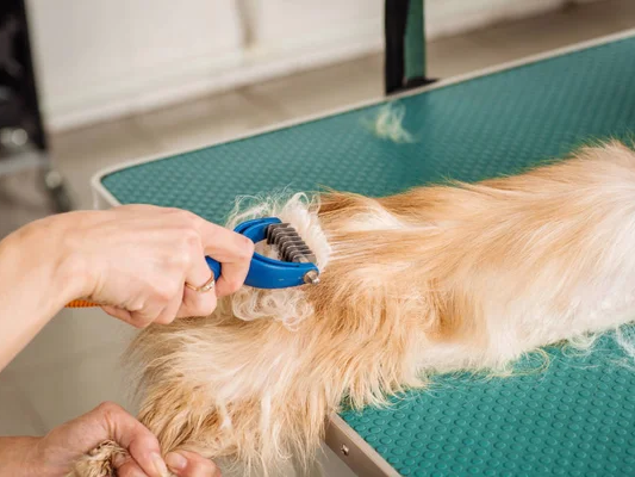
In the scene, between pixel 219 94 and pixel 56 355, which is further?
pixel 219 94

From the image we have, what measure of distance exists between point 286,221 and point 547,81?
894 mm

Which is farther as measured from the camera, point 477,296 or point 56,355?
point 56,355

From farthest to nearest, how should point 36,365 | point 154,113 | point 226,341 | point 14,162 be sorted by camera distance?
point 154,113
point 14,162
point 36,365
point 226,341

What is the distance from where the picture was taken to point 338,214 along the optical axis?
108 cm

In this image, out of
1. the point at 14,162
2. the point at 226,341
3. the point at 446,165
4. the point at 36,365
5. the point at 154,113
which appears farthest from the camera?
the point at 154,113

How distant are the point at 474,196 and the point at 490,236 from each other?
89 mm

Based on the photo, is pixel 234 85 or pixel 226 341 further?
pixel 234 85

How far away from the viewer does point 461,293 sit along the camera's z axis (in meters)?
0.98

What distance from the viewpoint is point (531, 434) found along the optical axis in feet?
2.90

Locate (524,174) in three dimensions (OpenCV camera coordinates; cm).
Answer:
(28, -8, 117)

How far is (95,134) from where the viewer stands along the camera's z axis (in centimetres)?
296

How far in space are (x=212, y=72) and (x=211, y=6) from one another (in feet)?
0.76

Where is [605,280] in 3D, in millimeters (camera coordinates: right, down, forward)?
(330, 48, 1005)

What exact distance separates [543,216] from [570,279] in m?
0.09

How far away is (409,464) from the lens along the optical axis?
86 cm

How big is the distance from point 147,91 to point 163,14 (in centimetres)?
27

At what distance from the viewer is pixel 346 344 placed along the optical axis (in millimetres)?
932

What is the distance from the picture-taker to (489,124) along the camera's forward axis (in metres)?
1.58

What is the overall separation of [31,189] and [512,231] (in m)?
1.98

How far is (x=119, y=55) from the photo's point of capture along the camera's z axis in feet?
9.83

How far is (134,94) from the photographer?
3.06 metres

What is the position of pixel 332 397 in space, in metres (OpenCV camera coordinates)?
(0.02, 0.17, 0.93)
